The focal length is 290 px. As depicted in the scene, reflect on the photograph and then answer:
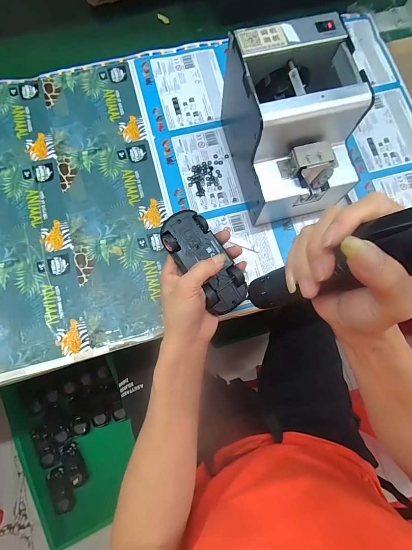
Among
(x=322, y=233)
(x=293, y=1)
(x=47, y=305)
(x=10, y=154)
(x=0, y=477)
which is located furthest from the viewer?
(x=0, y=477)

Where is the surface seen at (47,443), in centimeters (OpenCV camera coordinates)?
(-55.3, 58.7, 100.0)

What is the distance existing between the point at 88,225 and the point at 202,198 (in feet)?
0.562

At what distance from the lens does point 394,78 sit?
1.615ft

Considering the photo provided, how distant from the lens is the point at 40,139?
0.439 m

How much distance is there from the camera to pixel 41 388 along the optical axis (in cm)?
102.9

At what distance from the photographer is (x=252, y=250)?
1.358 ft

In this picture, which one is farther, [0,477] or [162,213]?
[0,477]

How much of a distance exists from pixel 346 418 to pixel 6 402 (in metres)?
1.065

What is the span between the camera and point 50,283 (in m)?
0.396

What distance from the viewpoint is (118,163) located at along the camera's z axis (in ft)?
1.434

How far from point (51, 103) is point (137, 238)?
265mm

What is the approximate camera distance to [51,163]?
433 mm

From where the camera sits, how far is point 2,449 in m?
1.075

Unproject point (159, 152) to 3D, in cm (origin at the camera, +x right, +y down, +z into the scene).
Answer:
(-7.3, -19.0, 44.5)

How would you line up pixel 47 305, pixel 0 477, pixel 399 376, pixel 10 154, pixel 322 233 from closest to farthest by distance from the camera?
pixel 322 233
pixel 399 376
pixel 47 305
pixel 10 154
pixel 0 477

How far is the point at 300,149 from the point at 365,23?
0.391m

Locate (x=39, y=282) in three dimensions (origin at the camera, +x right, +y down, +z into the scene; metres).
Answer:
(-0.228, 0.011, 0.395)

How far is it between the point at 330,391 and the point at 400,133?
445mm

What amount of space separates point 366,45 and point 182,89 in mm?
337

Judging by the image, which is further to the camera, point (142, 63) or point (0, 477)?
point (0, 477)

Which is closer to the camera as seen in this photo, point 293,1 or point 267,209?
point 267,209

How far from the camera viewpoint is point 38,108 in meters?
0.451
